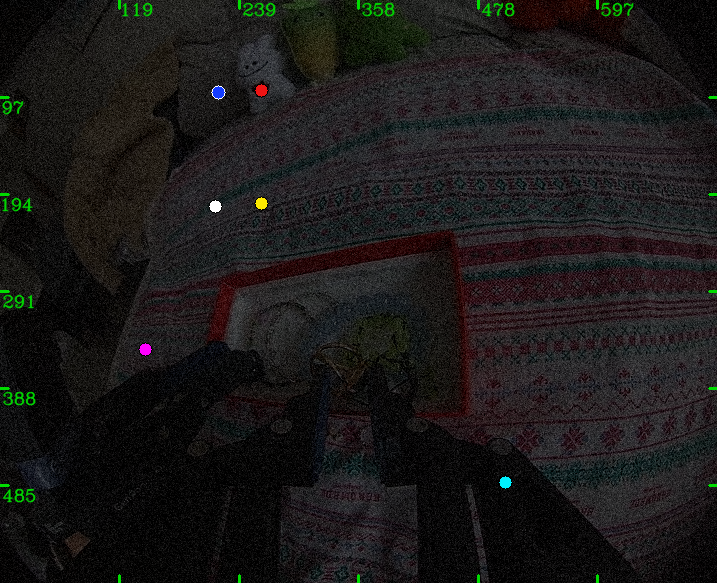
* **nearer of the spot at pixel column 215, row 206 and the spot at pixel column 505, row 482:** the spot at pixel column 505, row 482
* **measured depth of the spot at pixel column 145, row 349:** 34.2 cm
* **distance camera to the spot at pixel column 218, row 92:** 52.2 cm
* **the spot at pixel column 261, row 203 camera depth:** 31.3 cm
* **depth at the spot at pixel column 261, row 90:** 44.3 cm
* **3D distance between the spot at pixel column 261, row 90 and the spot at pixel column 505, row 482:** 68.1 cm
